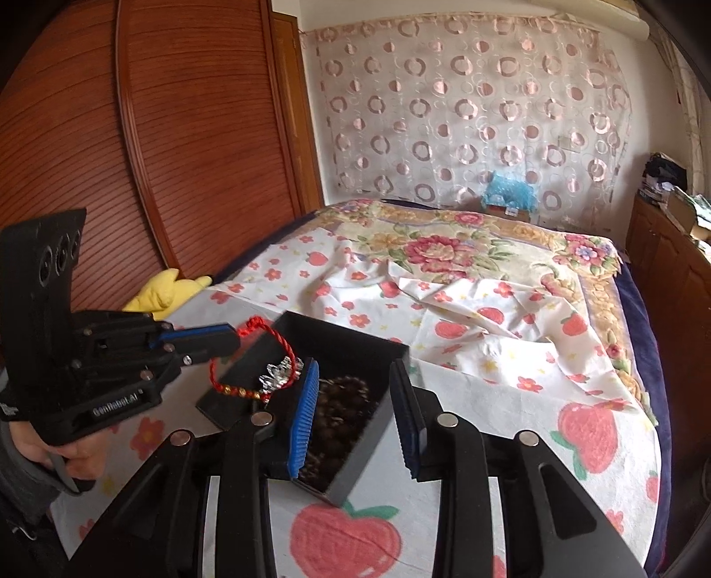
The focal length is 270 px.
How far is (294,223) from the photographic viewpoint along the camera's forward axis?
1203mm

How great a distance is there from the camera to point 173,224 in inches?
29.58

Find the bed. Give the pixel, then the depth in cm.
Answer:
[511,400], 20.5 cm

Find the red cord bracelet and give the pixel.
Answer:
(249, 360)

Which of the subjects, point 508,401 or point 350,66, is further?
point 350,66

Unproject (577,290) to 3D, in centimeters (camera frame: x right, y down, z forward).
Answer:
(74.4, -3.3, 69.4)

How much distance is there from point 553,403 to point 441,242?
913mm

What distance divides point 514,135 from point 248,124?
1559 mm

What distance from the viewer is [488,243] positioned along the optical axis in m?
0.97

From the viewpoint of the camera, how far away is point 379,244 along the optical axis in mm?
1064

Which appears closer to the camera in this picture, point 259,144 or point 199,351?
point 199,351

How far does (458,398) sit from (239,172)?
1.09 metres

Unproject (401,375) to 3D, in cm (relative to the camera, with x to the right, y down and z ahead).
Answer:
(1.8, 3.0, 10.4)

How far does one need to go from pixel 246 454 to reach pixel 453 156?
1967 mm

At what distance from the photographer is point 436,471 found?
6.5 centimetres

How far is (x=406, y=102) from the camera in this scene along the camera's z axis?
4.903ft

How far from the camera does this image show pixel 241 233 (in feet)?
3.40

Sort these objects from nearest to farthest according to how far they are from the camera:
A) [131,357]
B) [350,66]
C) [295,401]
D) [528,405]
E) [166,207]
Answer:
[295,401] < [131,357] < [528,405] < [166,207] < [350,66]

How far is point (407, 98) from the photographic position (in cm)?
146.8
